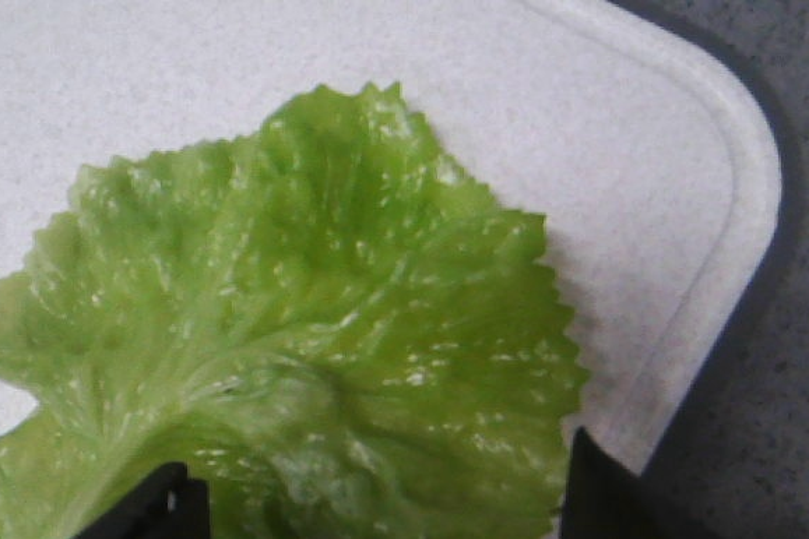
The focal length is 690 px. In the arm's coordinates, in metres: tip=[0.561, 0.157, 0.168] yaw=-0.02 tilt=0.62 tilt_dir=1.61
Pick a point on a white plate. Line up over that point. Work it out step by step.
White plate: pixel (598, 122)
Going straight down, the gripper lands at: (388, 507)
Error right in the picture: about 0.051 m
Error up in the picture: about 0.086 m
Picture right, in the arm's axes = (cos(yaw), sin(yaw)) = (cos(-0.02), sin(-0.02)) = (1.000, -0.020)
Picture up, in the arm's axes = (-sin(yaw), cos(yaw)) = (0.020, 1.000)
Move = error right * picture right + error up * picture up = 0.051 * (1.000, -0.020) + 0.086 * (0.020, 1.000) = (0.053, 0.085) m
Goal = tip + move = (0.561, 0.157) + (0.053, 0.085) = (0.614, 0.242) m
Distance to move = sqrt(0.053^2 + 0.085^2) = 0.100 m
Lined up before the move (within 0.02 m)? 0.100 >= 0.02, so no
